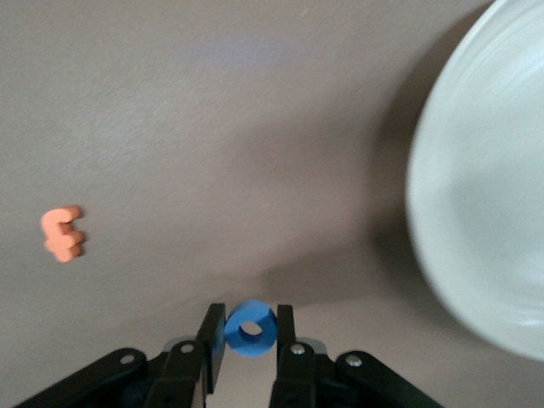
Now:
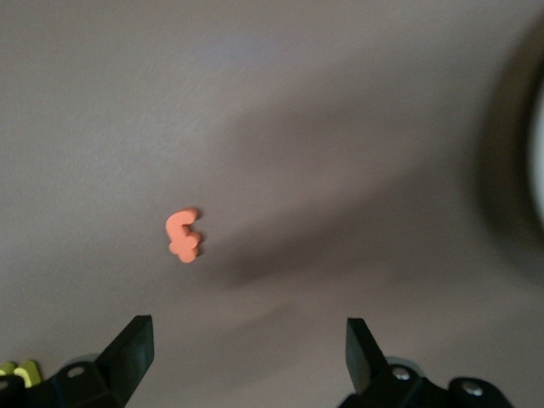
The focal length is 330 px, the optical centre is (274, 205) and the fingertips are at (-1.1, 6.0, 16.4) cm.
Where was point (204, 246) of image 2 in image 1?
[85, 246]
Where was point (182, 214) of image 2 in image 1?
[60, 211]
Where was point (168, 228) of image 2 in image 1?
[44, 224]
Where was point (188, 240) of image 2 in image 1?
[64, 239]
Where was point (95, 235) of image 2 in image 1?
out of view
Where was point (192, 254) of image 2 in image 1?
[68, 254]
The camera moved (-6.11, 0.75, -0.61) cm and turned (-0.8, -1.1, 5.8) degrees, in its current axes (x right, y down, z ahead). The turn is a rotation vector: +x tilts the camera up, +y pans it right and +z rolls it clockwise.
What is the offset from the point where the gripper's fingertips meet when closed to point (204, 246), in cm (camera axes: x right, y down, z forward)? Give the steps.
Match in image 1: (85, 246)
Lens distortion: small
With the camera's turn undone = (85, 246) rotated by (0.8, 1.1, -5.8) degrees = (98, 259)
Parallax in x = 98 - 204 = -106 px
Pixels from centre = 98 - 274 = -176 px
Depth = (focal length * move right - pixels from centre * move ahead) / parallax = (330 * (-6.11) - (-176) * (-0.61)) / (-106) = (-2016.3 - 107.36) / (-106) = -2123.66 / (-106) = 20.0 cm
Right of the camera = (x - centre x) * depth / focal length = (204 - 274) * 20.0 / 330 = -4.2 cm
Down from the camera = (y - centre y) * depth / focal length = (246 - 205) * 20.0 / 330 = 2.5 cm
From the fingertips = (right, down, depth) - fingertips = (-4.2, 2.5, 20.0) - (-1.1, 6.0, 16.4) = (-3.1, -3.5, 3.6) cm
Between the fingers? no
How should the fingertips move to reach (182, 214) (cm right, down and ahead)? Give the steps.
Match in image 1: (60, 211)
Lens distortion: small
With the camera's turn undone = (60, 211) rotated by (0.8, 1.1, -5.8) degrees = (70, 227)
Parallax in x = 70 - 182 = -112 px
Pixels from centre = 70 - 274 = -204 px
Depth = (focal length * move right - pixels from centre * move ahead) / parallax = (330 * (-6.11) - (-204) * (-0.61)) / (-112) = (-2016.3 - 124.44) / (-112) = -2140.74 / (-112) = 19.1 cm
Right of the camera = (x - centre x) * depth / focal length = (182 - 274) * 19.1 / 330 = -5.3 cm
Down from the camera = (y - centre y) * depth / focal length = (214 - 205) * 19.1 / 330 = 0.5 cm
From the fingertips = (right, down, depth) - fingertips = (-5.3, 0.5, 19.1) - (-1.1, 6.0, 16.4) = (-4.2, -5.5, 2.7) cm
Between the fingers? no
